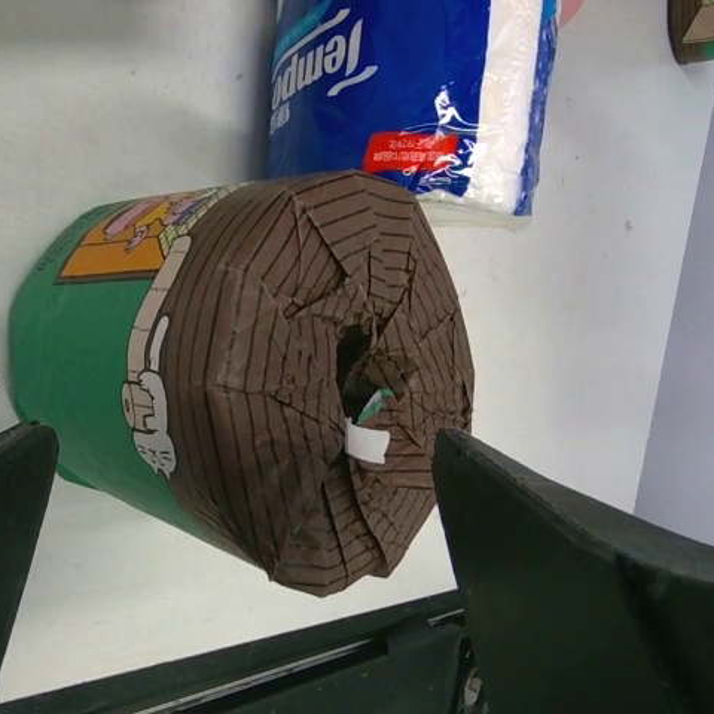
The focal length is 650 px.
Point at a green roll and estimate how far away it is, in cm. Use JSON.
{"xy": [261, 372], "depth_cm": 14.7}
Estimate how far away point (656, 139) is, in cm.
60.2
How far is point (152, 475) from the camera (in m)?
0.169
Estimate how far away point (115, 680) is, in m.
0.276
